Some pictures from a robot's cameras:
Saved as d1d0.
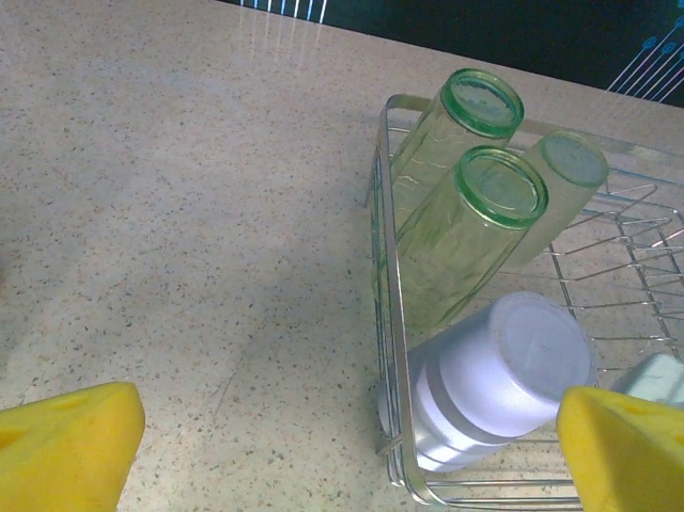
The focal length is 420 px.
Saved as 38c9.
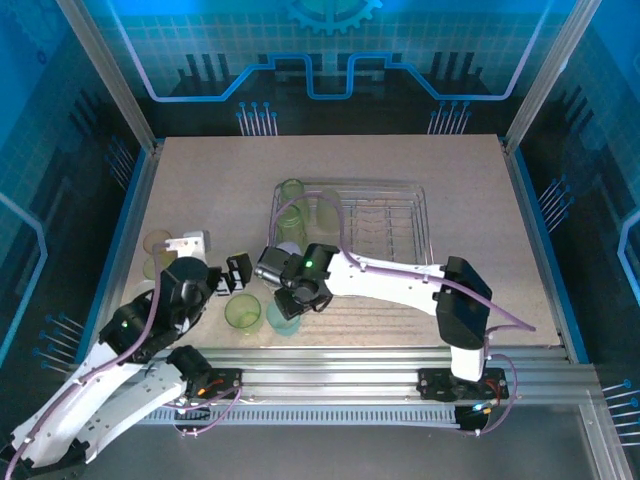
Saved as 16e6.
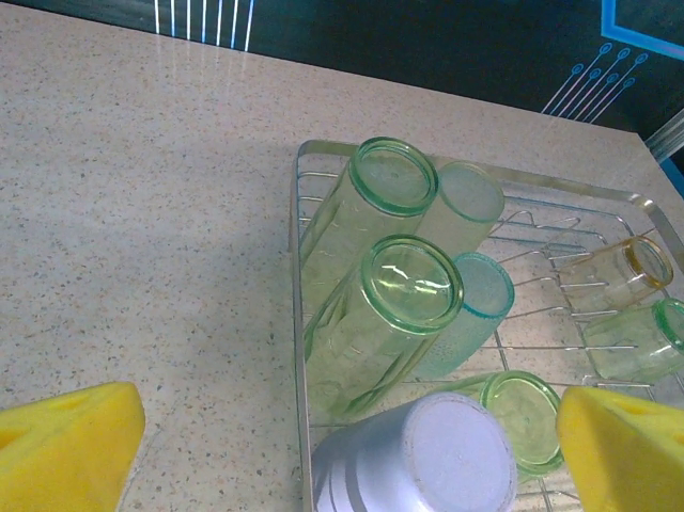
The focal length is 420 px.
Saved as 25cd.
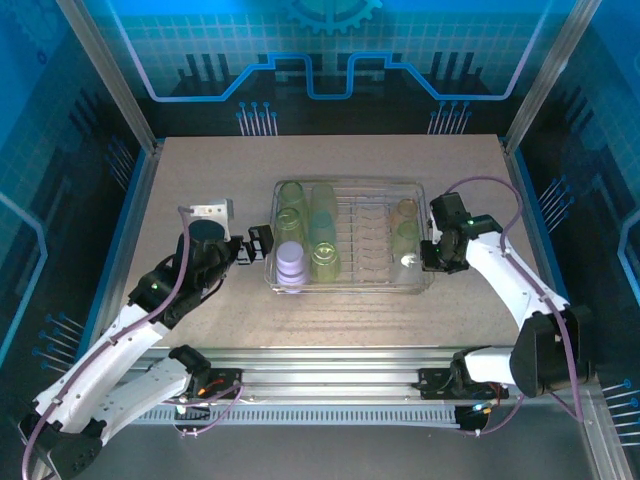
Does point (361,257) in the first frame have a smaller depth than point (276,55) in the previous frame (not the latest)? Yes.
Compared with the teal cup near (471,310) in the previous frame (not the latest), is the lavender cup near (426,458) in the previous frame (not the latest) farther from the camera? No.
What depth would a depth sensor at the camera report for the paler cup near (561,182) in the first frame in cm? 31.9 cm.
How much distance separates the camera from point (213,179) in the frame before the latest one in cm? 42.6 cm.
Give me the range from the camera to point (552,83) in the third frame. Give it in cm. 66.5 cm.
